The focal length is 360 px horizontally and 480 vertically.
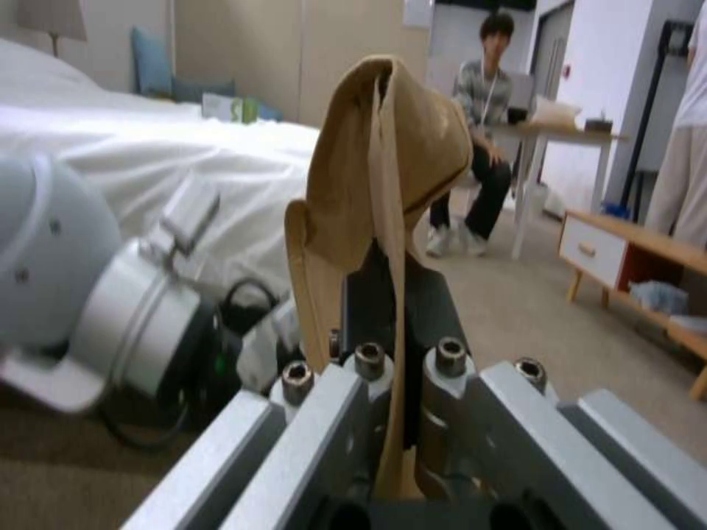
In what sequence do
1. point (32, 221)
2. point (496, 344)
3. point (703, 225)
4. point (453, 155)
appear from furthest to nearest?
1. point (703, 225)
2. point (496, 344)
3. point (32, 221)
4. point (453, 155)

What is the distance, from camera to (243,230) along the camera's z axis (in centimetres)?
66.9

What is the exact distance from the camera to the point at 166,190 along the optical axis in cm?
66.8

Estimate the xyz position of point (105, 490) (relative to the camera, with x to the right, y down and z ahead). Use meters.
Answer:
(-0.516, 0.358, 0.743)

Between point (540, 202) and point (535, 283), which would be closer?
point (535, 283)

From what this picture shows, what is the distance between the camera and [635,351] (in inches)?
64.13

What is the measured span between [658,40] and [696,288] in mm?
2559

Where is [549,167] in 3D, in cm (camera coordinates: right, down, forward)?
(238.0, -86.9, 435.5)

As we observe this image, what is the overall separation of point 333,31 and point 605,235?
3.030 m

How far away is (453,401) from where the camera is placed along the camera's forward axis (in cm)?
8.8

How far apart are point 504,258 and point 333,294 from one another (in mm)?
2706

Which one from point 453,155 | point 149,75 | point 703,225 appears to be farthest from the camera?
point 149,75

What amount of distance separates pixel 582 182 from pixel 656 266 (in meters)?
2.361

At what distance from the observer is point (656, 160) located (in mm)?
3362

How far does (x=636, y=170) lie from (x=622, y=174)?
0.129 m

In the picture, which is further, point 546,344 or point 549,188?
point 549,188

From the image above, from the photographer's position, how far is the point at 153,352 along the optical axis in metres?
0.258

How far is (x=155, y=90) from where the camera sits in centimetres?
339.5

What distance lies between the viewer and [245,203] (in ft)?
2.215

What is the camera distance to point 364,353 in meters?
0.095

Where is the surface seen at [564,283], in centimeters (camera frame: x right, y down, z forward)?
(136.9, 10.0, 231.8)

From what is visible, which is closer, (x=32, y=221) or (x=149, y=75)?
(x=32, y=221)

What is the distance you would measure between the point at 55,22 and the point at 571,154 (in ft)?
15.025
